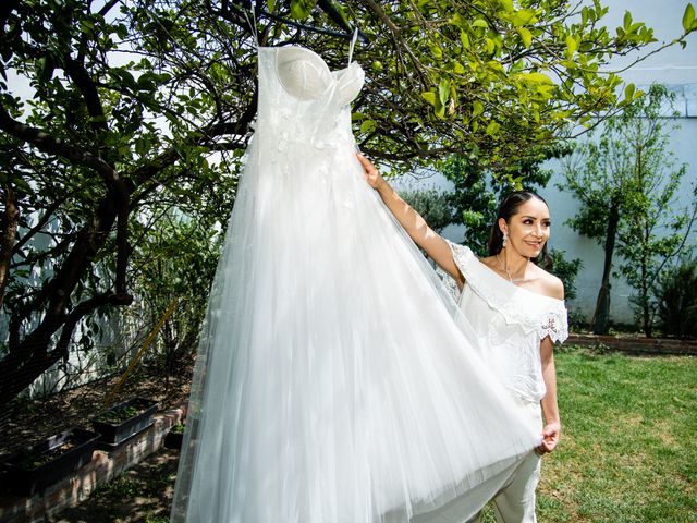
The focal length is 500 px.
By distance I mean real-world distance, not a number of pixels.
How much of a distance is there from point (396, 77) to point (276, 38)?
2.99 feet

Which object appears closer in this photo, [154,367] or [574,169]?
[154,367]

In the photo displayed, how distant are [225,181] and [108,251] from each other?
0.99 m

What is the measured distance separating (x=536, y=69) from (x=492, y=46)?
3.31 ft

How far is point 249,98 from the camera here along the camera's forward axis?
3264mm

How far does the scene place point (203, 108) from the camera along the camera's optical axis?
3184 mm

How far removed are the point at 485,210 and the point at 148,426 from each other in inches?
320

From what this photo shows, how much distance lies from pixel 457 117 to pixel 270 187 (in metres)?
1.72

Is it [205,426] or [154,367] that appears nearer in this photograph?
[205,426]

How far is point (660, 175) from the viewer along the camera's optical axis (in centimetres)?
891

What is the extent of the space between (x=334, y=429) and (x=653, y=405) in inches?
204

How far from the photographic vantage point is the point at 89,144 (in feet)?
7.21

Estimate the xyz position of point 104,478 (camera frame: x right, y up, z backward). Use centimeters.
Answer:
(-160, -142, -325)

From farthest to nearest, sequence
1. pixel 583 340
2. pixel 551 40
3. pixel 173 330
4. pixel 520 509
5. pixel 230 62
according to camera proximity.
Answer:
pixel 583 340 > pixel 173 330 > pixel 230 62 > pixel 551 40 > pixel 520 509

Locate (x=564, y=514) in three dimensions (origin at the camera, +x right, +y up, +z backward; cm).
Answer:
(132, -155, -304)

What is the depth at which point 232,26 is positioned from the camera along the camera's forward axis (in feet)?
8.58

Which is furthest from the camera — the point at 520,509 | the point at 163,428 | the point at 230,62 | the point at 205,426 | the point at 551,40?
the point at 163,428

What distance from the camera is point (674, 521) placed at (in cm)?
293

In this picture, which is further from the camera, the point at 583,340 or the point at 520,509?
the point at 583,340

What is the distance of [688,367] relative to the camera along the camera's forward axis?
6.87m

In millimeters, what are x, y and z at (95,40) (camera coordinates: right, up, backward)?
(-1090, 949, -2135)

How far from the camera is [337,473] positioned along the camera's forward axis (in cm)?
133

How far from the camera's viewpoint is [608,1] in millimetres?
10203
